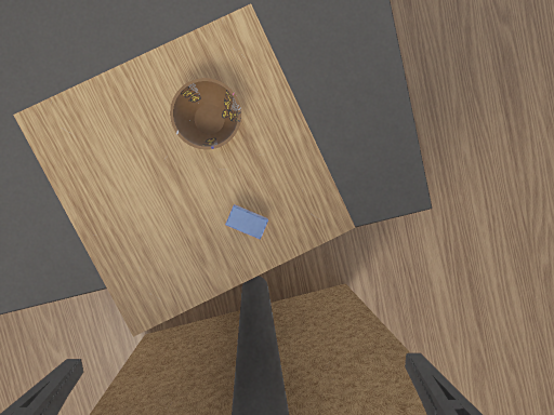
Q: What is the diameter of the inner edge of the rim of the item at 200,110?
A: 7.5 cm.
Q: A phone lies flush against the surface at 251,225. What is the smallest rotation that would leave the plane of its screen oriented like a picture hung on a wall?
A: 90 degrees.
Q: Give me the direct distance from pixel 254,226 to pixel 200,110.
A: 16.1 cm.
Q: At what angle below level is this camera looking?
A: 85 degrees.
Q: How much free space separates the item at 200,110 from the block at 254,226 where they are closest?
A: 7.2 cm.
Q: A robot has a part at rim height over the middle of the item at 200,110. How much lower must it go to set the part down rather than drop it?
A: 3.8 cm.
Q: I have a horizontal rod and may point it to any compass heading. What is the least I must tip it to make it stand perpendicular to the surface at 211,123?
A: 90 degrees.
